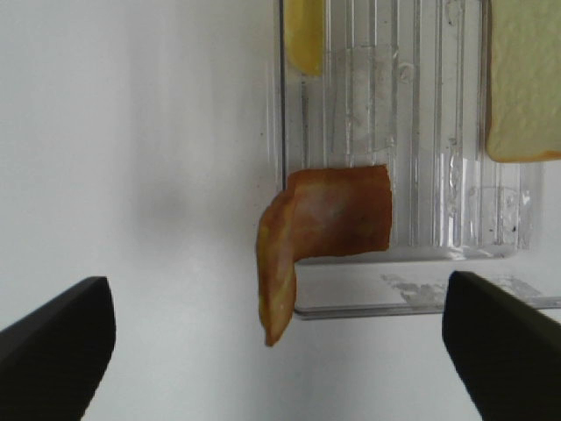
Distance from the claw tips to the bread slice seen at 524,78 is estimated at 15 cm.
